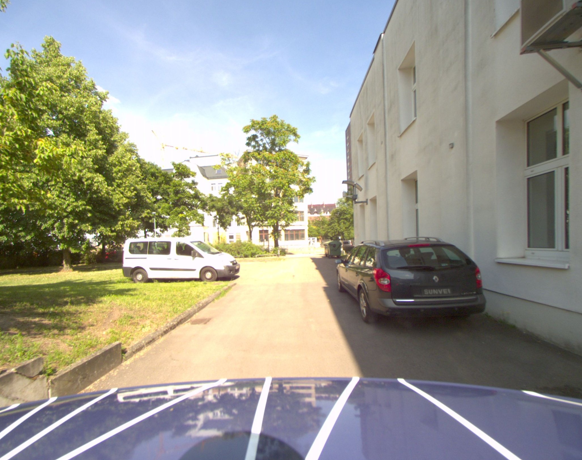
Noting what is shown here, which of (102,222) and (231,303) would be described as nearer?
(231,303)

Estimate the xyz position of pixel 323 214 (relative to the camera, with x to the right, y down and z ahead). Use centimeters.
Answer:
(912, -432, 7822)

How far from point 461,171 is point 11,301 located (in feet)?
33.6

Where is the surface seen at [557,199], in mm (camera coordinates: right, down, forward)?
(3673, -399, 3973)

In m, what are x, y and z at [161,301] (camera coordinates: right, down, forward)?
(-3.53, 1.95, 6.60)

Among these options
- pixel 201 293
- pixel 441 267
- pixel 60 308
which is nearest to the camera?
pixel 441 267

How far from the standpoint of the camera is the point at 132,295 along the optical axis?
722 cm

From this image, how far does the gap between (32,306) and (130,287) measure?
438 cm

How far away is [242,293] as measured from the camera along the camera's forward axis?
832cm

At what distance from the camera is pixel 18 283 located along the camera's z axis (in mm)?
11363

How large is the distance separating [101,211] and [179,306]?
1262 cm

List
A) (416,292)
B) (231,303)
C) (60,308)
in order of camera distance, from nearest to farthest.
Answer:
1. (416,292)
2. (60,308)
3. (231,303)

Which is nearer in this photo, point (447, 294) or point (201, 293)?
point (447, 294)

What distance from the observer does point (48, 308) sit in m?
4.97

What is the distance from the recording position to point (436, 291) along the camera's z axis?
3.79 metres

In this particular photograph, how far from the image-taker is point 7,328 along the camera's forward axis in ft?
11.5

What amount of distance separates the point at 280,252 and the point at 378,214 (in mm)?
17596

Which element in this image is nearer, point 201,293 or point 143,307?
point 143,307

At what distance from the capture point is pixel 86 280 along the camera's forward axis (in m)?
11.8

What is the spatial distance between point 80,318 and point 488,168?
26.0 feet

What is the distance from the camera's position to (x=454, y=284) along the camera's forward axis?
3.88 meters

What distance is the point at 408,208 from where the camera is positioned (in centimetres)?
845

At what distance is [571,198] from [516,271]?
1.60 metres
